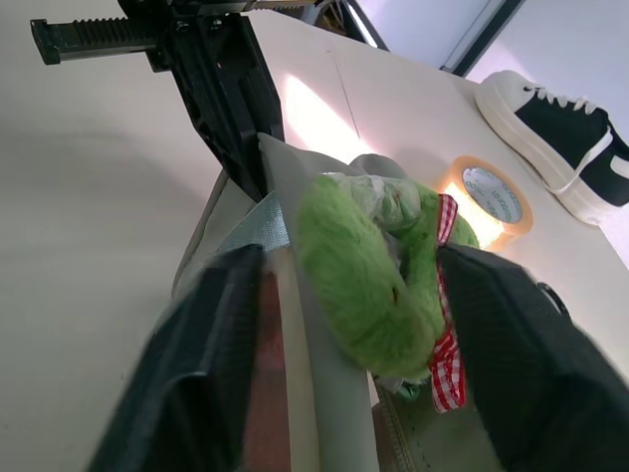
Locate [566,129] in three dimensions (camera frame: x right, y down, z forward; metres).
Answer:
(0.337, -0.142, 0.526)

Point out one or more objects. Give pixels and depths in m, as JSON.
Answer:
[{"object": "keychain", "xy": [365, 281], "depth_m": 0.083}]

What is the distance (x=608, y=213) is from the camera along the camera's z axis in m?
0.533

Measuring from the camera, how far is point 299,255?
91 millimetres

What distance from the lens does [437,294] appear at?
0.331 ft

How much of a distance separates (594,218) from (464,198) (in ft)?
0.940

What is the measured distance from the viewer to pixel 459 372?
9.1 cm

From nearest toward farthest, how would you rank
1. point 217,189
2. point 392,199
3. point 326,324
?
1. point 326,324
2. point 392,199
3. point 217,189

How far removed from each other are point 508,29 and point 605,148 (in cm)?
62.5

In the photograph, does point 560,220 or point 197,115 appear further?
point 560,220

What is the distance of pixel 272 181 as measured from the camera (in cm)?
13.2

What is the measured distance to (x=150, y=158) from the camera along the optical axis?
0.951 feet

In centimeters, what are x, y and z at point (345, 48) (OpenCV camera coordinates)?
(4.2, -25.3, 53.1)

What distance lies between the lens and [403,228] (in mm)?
112

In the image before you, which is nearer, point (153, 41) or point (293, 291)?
point (293, 291)

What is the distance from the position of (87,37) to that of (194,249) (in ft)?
0.328

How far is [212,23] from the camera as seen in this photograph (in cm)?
14.7
